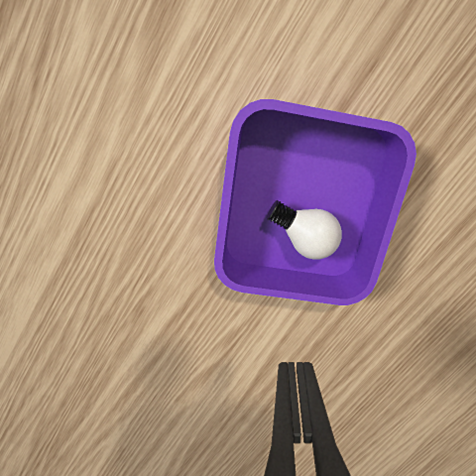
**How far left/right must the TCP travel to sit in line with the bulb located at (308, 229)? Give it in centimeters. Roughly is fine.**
right by 2 centimeters

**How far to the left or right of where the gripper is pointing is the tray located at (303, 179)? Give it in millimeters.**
right by 17 millimeters

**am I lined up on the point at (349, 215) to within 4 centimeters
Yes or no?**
no

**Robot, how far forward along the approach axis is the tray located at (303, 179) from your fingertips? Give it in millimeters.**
about 154 millimeters

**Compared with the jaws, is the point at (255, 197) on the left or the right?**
left

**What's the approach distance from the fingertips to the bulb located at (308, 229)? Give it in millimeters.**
about 120 millimeters

